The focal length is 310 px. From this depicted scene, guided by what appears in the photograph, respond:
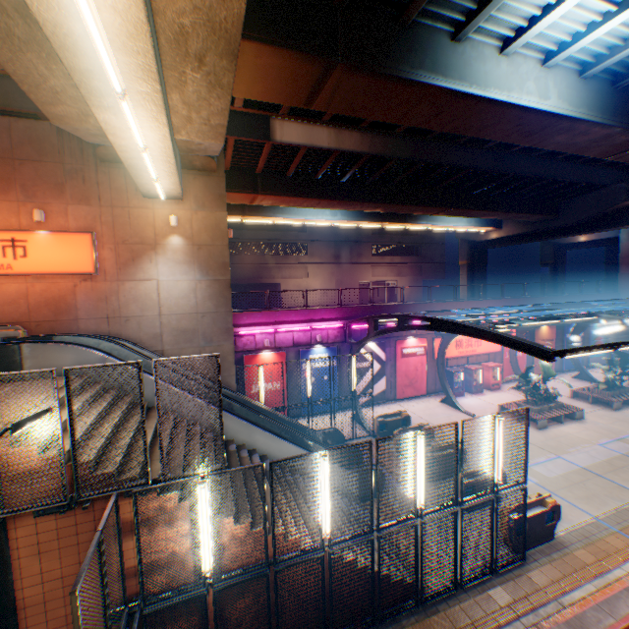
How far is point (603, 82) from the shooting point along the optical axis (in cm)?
1079

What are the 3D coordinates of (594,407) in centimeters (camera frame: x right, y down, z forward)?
(1867, 620, 2100)

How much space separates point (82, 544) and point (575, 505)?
51.5 ft

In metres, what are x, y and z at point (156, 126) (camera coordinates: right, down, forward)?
(-3.72, -4.44, 7.42)

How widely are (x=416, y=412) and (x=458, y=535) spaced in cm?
1062

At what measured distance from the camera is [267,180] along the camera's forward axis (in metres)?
18.2

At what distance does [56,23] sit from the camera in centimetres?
453

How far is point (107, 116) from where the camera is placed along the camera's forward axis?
695cm

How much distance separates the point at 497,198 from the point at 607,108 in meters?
13.8

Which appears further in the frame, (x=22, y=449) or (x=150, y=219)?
(x=150, y=219)

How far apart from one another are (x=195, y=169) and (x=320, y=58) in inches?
319

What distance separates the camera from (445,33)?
8.54 meters

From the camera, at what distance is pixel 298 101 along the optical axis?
9.08m

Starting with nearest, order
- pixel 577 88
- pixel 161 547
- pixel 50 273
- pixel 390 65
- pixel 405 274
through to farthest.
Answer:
pixel 161 547 → pixel 390 65 → pixel 577 88 → pixel 50 273 → pixel 405 274

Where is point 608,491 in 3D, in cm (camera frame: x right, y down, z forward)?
(1180, 711, 1261)

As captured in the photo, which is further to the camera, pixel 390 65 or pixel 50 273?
pixel 50 273

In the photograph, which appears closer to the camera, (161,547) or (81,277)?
(161,547)

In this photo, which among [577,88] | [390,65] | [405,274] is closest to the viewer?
[390,65]

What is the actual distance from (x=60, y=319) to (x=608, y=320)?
73.0 feet

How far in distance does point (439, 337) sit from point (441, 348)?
1.54m

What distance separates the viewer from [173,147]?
8.55 metres

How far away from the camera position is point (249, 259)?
3912cm

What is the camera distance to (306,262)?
4162cm
